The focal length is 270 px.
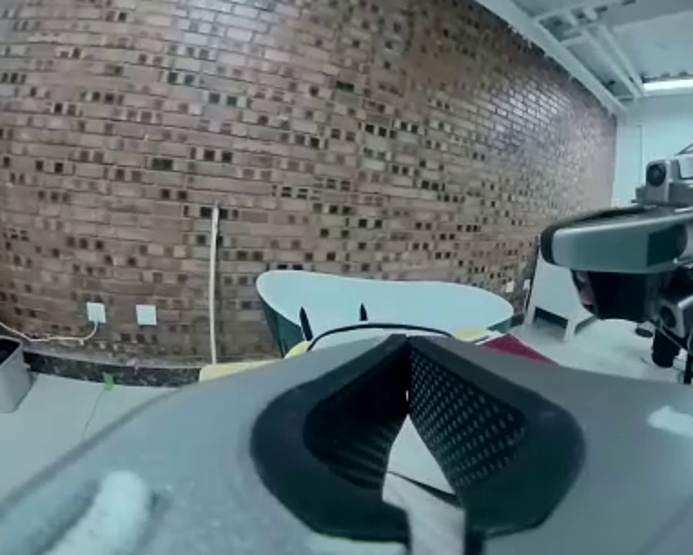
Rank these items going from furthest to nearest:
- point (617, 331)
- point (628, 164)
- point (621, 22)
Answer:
point (628, 164) > point (617, 331) > point (621, 22)

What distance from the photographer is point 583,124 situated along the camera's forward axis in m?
1.805

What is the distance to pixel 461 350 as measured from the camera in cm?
10.1

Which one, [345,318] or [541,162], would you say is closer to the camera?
[345,318]

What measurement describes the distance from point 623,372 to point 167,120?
9.787 feet

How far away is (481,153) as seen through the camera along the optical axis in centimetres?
148.0

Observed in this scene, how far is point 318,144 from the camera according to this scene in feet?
3.806

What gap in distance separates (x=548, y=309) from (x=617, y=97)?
9.610 ft

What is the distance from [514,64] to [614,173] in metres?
2.427

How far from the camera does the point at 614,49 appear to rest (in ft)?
3.589

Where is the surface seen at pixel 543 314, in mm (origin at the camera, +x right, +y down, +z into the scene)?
(1740, 427, 2148)

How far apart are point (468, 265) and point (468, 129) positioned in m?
0.904

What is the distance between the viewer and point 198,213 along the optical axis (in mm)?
1107

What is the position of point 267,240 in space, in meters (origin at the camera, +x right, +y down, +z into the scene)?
(-0.357, -0.158, 1.242)

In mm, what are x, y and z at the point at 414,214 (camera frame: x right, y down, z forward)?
(373, -340, 1457)

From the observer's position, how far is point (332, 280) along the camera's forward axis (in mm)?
1375

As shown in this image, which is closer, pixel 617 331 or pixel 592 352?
pixel 592 352

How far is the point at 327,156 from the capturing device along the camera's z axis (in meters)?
1.193

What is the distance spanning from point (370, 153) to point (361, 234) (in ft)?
1.369

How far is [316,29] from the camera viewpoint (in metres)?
0.949

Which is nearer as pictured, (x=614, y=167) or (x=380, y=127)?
(x=380, y=127)

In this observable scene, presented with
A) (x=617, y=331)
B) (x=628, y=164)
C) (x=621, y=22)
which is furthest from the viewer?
(x=628, y=164)

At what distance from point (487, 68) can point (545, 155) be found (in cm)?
93.6
